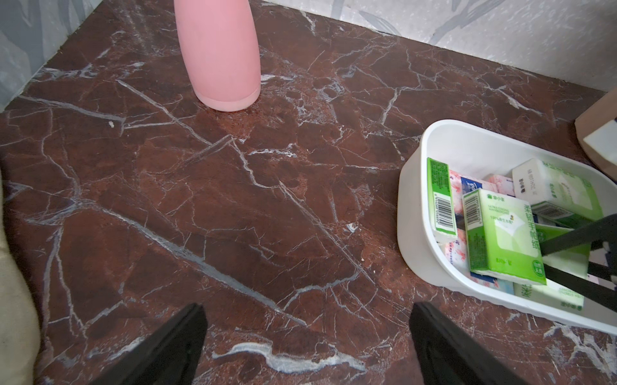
Is 40 millimeters forward too short, in the sense that the gripper's fingertips would stop short of the box near (412,233)? Reply YES or NO. Answer: YES
what side of the jumbled packets near (440,200) is the gripper on, horizontally speaking, in this image? Answer: Left
What camera-frame translation would place the box near (412,233) exactly where the jumbled packets near (440,200) is (left/right, up/down, forward/back)? Roughly is fine. Answer: Right 28 millimeters / up 29 millimeters / forward 3 millimeters
